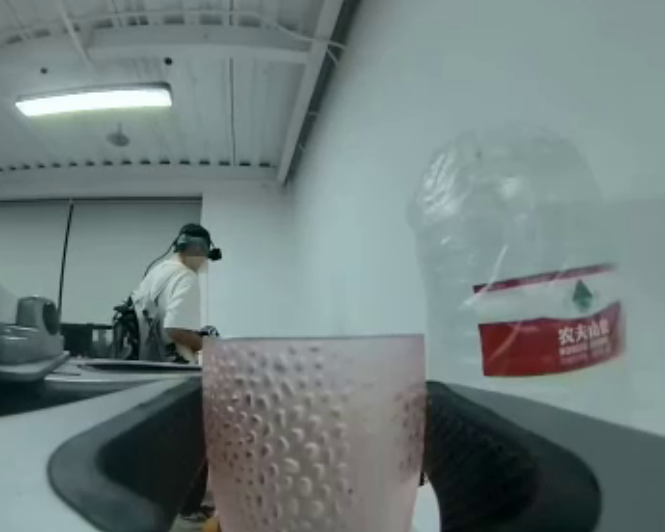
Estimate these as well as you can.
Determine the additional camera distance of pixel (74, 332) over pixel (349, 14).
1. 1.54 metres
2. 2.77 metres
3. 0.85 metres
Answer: 3. 0.85 metres
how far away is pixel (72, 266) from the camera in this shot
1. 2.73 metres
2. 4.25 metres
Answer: 1. 2.73 metres
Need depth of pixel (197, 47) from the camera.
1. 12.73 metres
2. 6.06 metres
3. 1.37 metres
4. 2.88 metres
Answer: 3. 1.37 metres
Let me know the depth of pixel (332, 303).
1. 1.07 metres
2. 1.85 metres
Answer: 2. 1.85 metres
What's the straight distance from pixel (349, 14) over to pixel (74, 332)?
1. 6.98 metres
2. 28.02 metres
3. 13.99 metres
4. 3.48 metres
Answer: 4. 3.48 metres
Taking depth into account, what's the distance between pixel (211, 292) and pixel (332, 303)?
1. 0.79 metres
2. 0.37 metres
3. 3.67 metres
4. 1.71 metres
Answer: 4. 1.71 metres
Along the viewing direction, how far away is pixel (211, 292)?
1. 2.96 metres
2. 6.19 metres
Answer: 1. 2.96 metres
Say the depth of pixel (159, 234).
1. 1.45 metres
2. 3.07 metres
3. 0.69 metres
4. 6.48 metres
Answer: 2. 3.07 metres
